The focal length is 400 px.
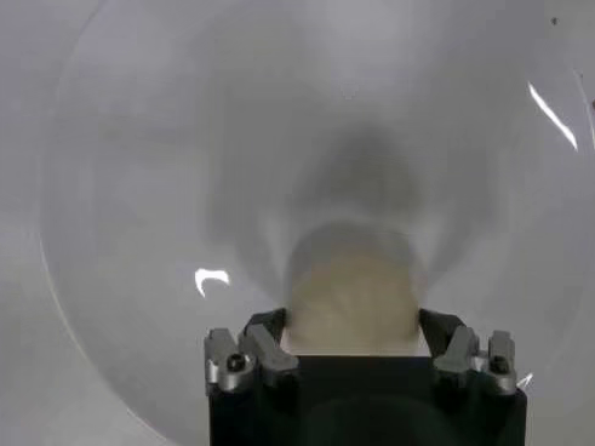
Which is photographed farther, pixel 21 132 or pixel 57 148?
pixel 21 132

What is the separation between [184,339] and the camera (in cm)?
23.5

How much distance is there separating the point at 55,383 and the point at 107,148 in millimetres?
143

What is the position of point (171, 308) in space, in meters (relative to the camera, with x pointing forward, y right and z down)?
(0.235, -0.072, 0.049)

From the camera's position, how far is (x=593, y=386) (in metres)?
0.261

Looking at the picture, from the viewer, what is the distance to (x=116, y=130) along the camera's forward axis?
220 mm

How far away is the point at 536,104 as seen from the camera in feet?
0.729

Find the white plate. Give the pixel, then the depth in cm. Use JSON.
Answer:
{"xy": [125, 182], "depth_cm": 22.6}

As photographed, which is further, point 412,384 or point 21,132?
point 21,132

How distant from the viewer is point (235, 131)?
0.232m

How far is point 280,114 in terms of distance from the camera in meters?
0.233

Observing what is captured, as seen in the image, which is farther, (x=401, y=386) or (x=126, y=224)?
(x=126, y=224)

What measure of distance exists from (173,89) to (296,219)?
0.324ft

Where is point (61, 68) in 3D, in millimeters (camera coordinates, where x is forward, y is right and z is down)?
(232, -130, -86)

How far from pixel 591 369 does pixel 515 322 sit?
0.273 ft

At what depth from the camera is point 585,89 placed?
0.242 metres

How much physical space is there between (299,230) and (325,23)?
4.71 inches

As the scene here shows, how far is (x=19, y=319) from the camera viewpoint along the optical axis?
24.3 cm
